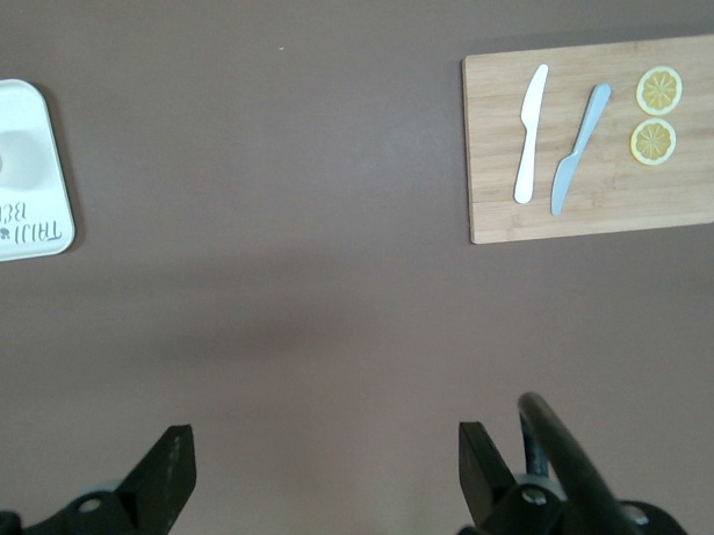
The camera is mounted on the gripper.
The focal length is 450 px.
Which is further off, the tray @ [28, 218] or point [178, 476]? The tray @ [28, 218]
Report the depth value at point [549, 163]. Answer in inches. ~22.8 inches
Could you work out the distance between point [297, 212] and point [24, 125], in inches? ~14.3 inches
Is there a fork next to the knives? No, there's no fork.
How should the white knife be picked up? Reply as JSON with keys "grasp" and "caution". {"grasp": "close the gripper across the narrow handle", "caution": "avoid gripping the blade or knocking the other knife"}
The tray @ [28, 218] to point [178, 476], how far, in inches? ~23.6 inches
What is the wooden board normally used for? Cutting or serving food.
